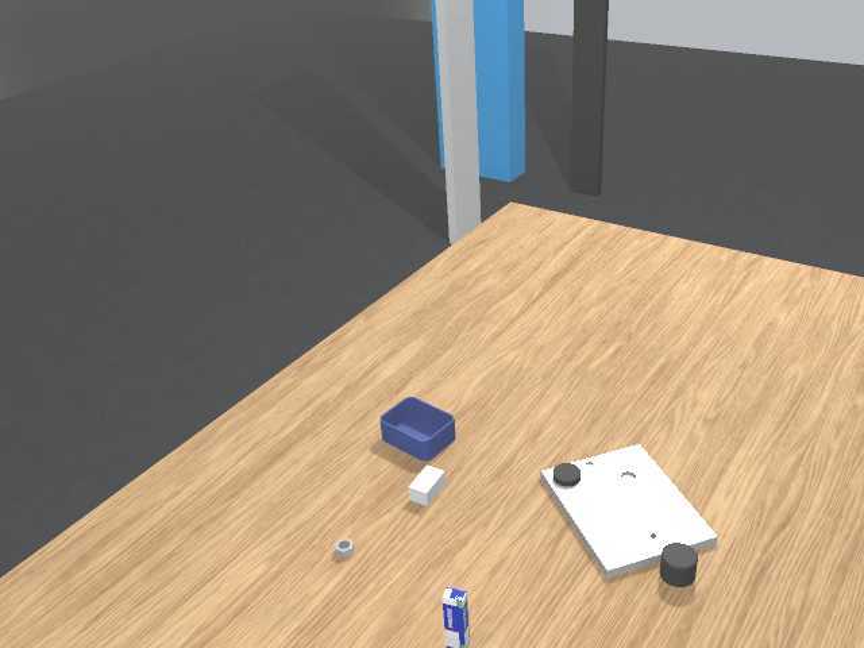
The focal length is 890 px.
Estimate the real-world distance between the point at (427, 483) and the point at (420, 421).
Roughly 145 millimeters.
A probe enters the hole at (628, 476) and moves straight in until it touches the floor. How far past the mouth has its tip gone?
Roughly 5 millimeters.
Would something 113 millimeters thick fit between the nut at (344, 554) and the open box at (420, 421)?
Yes.
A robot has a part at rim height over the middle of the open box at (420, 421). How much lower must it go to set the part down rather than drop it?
Roughly 30 millimeters.
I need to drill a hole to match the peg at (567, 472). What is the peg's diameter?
Roughly 33 millimeters.
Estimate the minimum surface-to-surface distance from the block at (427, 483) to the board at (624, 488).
Roughly 116 millimeters.
